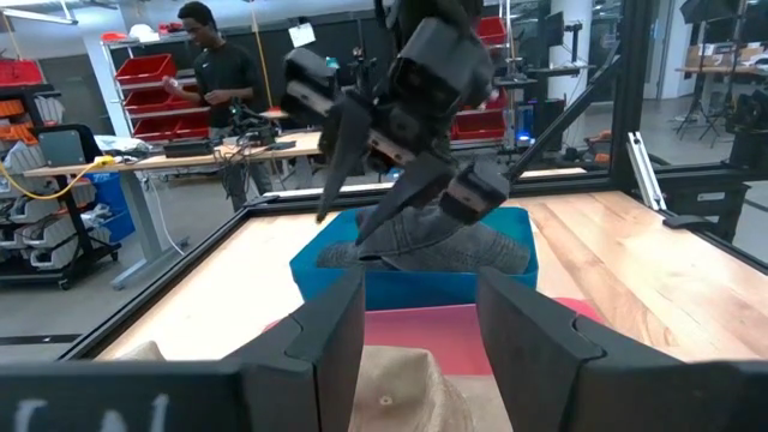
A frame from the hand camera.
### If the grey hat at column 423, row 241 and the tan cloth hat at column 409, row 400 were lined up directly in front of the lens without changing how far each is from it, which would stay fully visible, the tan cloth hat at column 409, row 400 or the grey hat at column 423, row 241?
The tan cloth hat

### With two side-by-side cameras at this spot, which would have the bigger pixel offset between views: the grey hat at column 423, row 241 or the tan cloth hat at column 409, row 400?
The tan cloth hat

